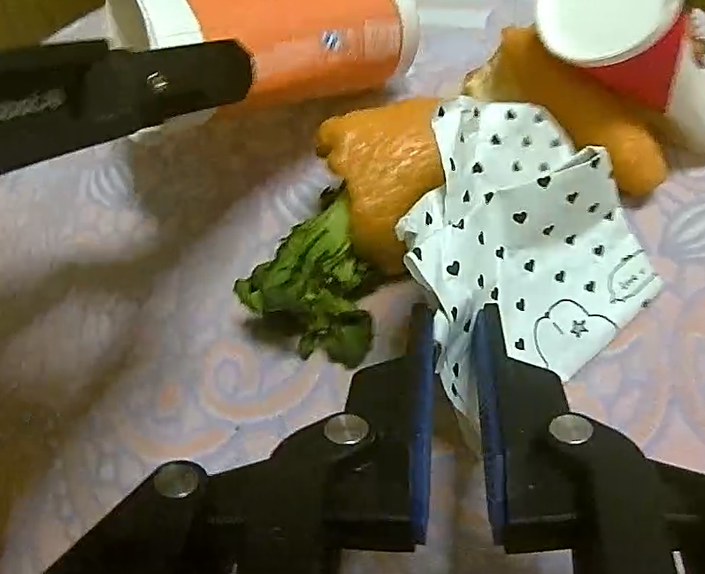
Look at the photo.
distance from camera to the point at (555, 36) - 0.15 m
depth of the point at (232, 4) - 0.16 m
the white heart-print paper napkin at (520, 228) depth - 0.14 m
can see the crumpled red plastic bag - No
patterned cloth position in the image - (175, 326)
